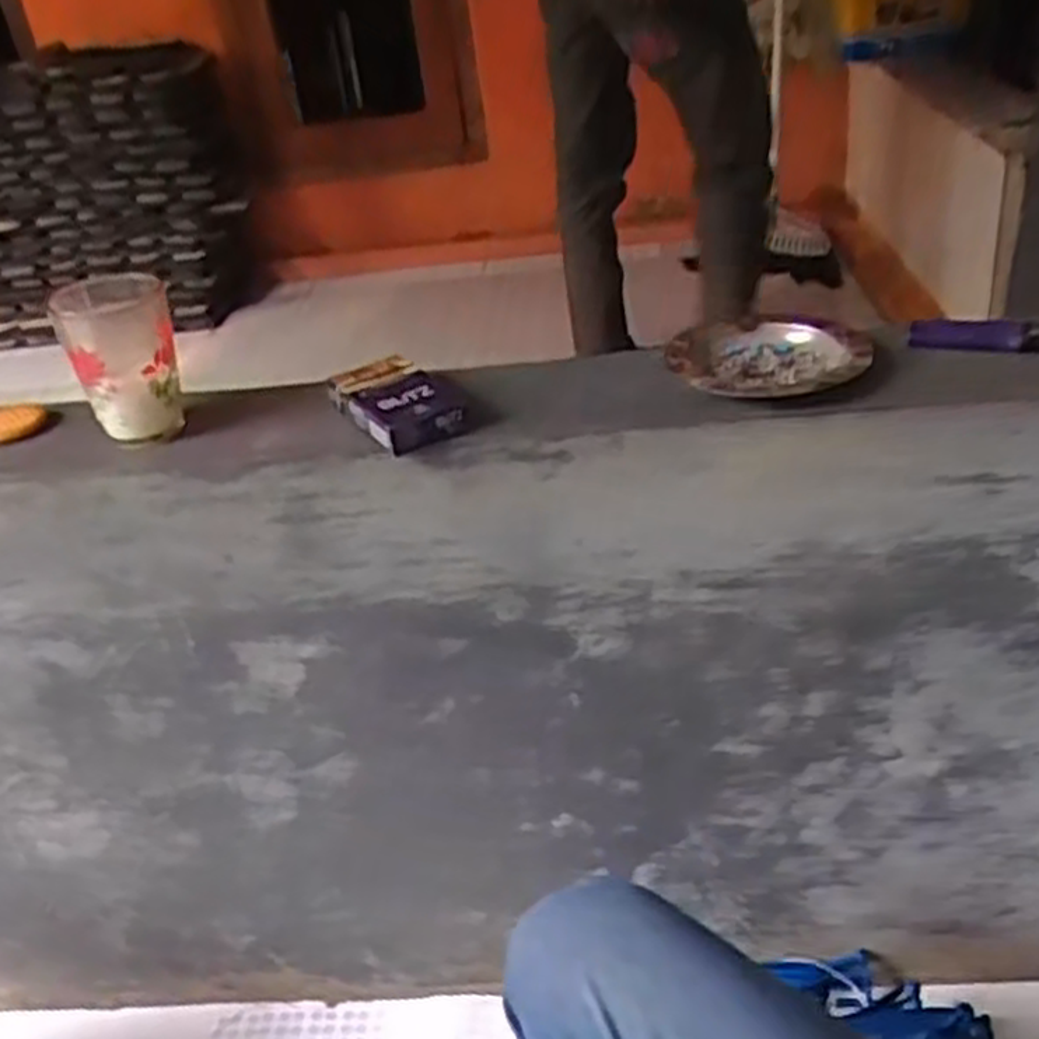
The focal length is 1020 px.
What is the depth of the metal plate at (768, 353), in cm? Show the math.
Edge pixels: (664, 357), (873, 357)
Real size ≈ 12.7 cm
Apparent size = 873 - 664 = 209 px
Distance = focal length * real size / apparent size = 1020 * 12.7 / 209 = 62.0 cm
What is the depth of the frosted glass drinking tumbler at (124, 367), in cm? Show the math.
Edge pixels: (102, 275), (134, 441)
Real size ≈ 10.8 cm
Apparent size = sqrt((134 - 102)^2 + (441 - 275)^2) = 169 px
Distance = focal length * real size / apparent size = 1020 * 10.8 / 169 = 65.2 cm
